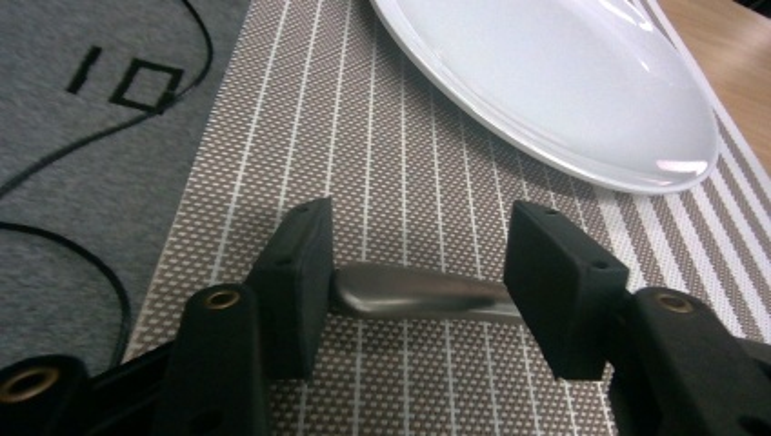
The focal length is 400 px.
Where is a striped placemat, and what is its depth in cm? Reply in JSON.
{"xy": [333, 122], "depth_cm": 13.8}
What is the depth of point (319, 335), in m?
0.079
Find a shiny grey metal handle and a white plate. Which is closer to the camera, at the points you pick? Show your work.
Shiny grey metal handle: at (379, 291), depth ≈ 9.2 cm
White plate: at (562, 69), depth ≈ 20.8 cm
Compare the depths: 9.2 < 20.8
Answer: shiny grey metal handle
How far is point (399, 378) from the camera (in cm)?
10.1
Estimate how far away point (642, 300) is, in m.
0.065
